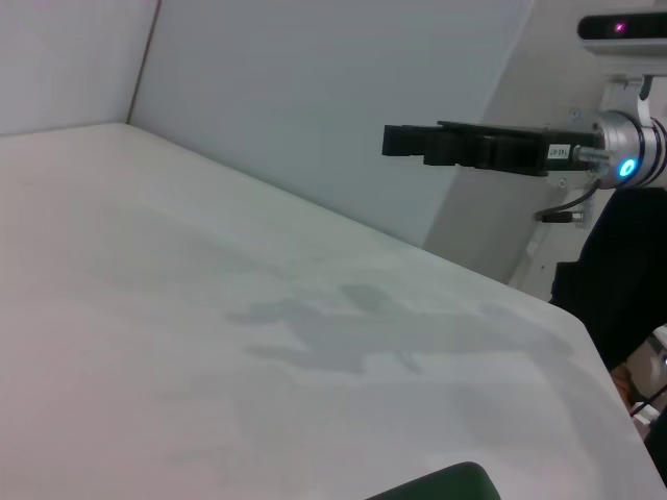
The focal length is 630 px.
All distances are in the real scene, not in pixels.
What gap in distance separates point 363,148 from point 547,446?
41.6 cm

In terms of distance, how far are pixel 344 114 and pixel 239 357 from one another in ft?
1.379

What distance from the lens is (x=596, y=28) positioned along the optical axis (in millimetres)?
403

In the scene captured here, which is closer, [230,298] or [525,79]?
[230,298]

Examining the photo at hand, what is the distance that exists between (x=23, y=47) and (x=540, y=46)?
1.400m

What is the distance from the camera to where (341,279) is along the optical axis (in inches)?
22.42

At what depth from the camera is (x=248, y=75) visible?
736mm

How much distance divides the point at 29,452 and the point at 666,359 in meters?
2.566

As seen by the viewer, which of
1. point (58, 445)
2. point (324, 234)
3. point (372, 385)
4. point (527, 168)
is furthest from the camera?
point (324, 234)

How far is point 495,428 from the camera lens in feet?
1.393

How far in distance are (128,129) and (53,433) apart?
0.533 metres

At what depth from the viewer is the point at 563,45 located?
1625mm

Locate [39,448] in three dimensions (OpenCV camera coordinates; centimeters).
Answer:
(-11.9, 8.1, 26.5)

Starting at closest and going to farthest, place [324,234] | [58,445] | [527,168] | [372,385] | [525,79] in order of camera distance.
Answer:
[58,445], [527,168], [372,385], [324,234], [525,79]

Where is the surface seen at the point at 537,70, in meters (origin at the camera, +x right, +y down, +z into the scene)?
(0.541, -0.472, 1.648)

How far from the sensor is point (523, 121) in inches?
66.33

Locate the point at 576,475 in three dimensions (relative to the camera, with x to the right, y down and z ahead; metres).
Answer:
(0.159, 0.142, 0.408)

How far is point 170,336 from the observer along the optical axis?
0.381 metres

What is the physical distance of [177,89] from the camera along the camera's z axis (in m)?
0.753

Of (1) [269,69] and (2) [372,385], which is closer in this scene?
(2) [372,385]

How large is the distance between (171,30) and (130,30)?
5.2 cm

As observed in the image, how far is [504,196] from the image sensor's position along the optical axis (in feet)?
5.477

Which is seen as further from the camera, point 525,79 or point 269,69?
point 525,79
